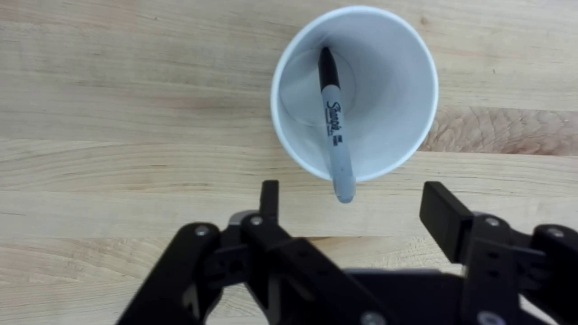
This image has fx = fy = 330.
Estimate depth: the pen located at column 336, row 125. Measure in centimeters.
19.0cm

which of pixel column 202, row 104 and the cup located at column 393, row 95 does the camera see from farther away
pixel column 202, row 104

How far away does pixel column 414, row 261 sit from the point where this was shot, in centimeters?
33.6cm

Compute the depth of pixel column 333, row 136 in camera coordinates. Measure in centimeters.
18.6cm

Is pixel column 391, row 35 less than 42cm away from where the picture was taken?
yes

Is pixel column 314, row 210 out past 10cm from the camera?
yes

